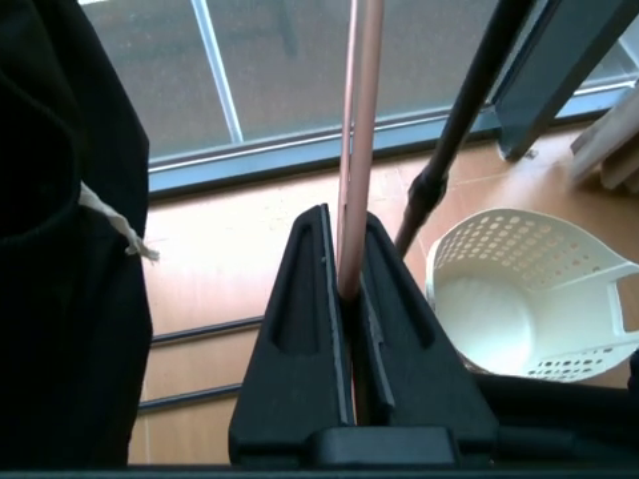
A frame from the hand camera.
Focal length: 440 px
Between point (x=179, y=24) and point (x=469, y=95), which is further from where the shot was taken? Answer in JSON.
=> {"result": "point (x=179, y=24)"}
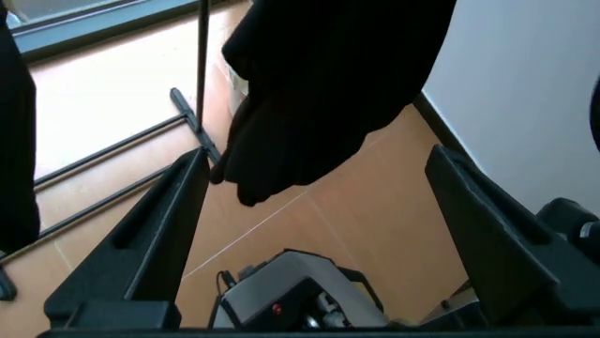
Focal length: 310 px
Between point (x=51, y=97) and point (x=514, y=169), which is further from where the shot was taken? Answer in JSON.
=> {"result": "point (x=514, y=169)"}
